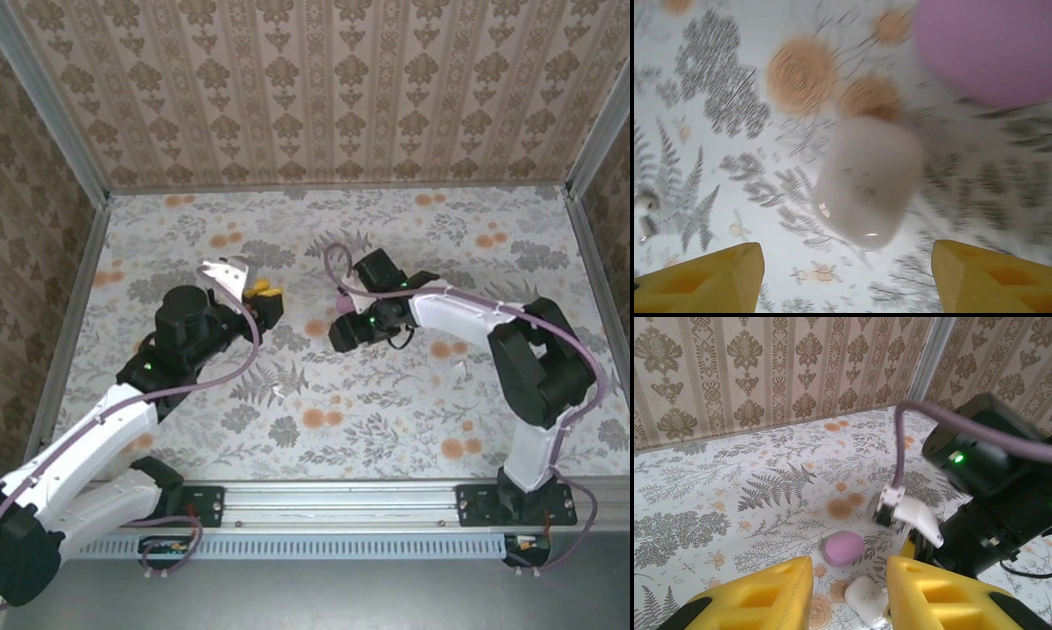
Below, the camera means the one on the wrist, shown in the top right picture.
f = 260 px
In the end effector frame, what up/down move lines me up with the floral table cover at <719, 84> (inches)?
1.8 inches up
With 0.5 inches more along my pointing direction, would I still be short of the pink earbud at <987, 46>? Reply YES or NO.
YES
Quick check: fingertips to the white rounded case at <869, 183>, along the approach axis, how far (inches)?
roughly 1.1 inches
